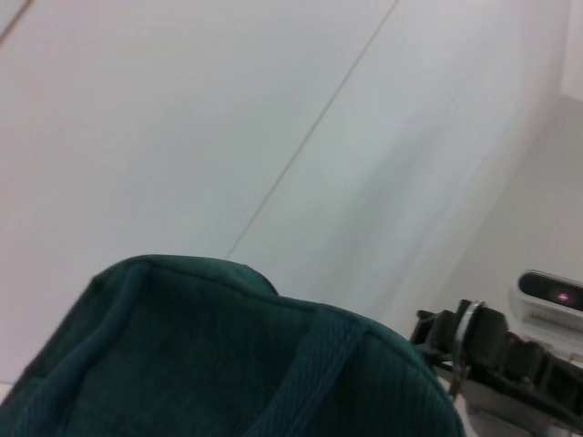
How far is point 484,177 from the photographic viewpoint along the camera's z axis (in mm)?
1378

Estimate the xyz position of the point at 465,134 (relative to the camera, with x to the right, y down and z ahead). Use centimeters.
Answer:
(35.8, -17.3, 111.4)

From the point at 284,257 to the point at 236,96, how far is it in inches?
11.42

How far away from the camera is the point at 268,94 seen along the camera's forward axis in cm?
59.6

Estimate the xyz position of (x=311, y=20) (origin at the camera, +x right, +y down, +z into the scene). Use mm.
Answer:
(27, -214, 594)

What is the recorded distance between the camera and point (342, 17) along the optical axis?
633 mm

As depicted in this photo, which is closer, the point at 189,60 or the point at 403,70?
the point at 189,60

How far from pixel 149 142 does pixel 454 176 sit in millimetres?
838

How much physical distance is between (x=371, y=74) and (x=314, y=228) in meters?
0.229

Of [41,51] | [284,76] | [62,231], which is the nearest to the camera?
[41,51]

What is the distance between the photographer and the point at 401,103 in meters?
0.838

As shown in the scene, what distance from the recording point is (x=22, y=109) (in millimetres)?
401

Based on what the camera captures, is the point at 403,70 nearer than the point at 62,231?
No

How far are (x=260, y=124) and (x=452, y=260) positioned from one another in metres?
1.091

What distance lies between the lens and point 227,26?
0.509 meters

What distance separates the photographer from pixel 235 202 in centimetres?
64.0

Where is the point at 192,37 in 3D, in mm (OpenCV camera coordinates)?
(-81, -160, 486)

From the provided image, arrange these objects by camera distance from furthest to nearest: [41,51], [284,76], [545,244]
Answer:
[545,244]
[284,76]
[41,51]

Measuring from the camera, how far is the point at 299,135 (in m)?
0.675

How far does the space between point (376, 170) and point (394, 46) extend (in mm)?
203

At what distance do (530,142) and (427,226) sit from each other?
587mm

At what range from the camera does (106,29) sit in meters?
0.421

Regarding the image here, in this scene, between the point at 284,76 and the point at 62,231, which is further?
the point at 284,76
